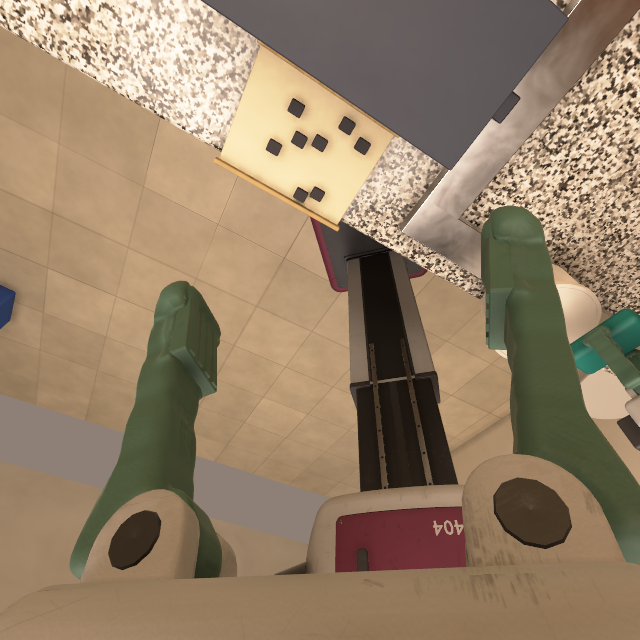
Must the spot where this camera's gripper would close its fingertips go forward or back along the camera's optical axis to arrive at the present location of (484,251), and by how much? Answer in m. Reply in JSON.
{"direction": "back", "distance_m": 0.019}

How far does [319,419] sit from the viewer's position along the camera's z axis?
7.843 ft

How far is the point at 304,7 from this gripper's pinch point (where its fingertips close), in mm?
347

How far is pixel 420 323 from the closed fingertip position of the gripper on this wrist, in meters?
0.879

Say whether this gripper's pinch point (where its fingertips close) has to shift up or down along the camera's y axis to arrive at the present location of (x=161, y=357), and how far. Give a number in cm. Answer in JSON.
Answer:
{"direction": "down", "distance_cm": 2.6}

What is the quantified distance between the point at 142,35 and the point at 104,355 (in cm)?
204.9

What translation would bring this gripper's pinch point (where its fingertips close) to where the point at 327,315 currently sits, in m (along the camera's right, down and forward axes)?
(0.032, -0.008, 1.705)

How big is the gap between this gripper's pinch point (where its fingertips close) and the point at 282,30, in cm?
34.6

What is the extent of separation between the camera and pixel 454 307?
69.77 inches

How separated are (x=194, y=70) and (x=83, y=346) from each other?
81.32 inches

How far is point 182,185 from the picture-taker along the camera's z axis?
1.456 m

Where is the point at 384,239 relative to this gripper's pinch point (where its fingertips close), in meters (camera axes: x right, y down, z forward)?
(0.096, -0.112, 0.436)

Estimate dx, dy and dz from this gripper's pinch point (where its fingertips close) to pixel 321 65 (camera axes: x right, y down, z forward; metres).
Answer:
(-0.004, -0.244, 0.233)

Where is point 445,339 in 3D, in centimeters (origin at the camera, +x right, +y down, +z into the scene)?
(66.3, 10.3, 190.4)

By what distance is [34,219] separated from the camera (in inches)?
62.18

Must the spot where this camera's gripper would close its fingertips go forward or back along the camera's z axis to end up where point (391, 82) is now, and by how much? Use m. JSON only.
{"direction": "forward", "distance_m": 0.239}

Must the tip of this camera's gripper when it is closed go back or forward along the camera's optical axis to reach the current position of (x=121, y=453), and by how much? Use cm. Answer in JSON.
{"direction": "back", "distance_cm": 5.2}

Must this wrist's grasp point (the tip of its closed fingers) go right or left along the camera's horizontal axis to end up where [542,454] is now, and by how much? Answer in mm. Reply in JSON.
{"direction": "right", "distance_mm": 30}

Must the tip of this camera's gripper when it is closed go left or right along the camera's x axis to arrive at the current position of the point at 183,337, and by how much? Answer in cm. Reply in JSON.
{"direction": "left", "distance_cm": 4.8}

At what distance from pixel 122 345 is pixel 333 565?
1.972 meters
